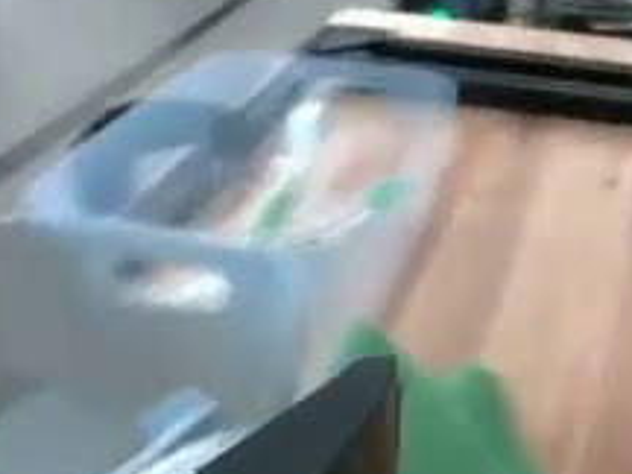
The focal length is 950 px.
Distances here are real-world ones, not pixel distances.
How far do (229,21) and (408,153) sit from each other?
10.580 ft

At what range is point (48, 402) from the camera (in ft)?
1.36

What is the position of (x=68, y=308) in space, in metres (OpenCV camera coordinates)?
(-0.097, 0.029, 0.406)

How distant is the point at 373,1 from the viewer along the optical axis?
3.92m

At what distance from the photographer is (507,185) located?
22.77 inches

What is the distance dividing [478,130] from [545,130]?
47 mm

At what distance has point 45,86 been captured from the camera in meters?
3.18

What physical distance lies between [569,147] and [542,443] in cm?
28.9

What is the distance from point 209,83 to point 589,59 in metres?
0.31

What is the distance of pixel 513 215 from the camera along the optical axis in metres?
0.55

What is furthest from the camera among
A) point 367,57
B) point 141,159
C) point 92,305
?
point 367,57

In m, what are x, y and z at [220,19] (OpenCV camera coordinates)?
(-0.336, -0.817, 3.690)

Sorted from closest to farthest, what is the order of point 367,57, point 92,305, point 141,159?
point 92,305, point 141,159, point 367,57

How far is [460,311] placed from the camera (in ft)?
1.53

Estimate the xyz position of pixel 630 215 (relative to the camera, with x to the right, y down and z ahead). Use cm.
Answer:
(18.7, -1.3, 54.3)

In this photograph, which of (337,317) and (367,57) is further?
(367,57)

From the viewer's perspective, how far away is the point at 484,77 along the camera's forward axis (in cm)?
69.3

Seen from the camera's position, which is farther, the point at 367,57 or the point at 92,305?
the point at 367,57

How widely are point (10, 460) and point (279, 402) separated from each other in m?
0.10

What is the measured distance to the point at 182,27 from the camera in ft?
11.93

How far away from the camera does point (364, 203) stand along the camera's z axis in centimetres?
52.5

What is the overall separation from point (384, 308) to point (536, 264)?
0.297 feet
